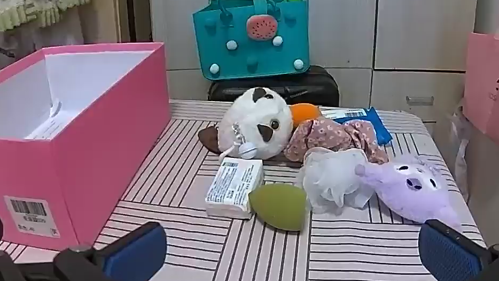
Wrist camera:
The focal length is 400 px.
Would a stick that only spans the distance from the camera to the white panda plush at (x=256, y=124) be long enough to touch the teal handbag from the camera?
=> No
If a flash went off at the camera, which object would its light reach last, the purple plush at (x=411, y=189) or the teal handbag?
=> The teal handbag
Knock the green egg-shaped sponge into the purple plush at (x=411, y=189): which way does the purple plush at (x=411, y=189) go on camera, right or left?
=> Right
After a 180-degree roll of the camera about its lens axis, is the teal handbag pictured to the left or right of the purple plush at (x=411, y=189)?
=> Right
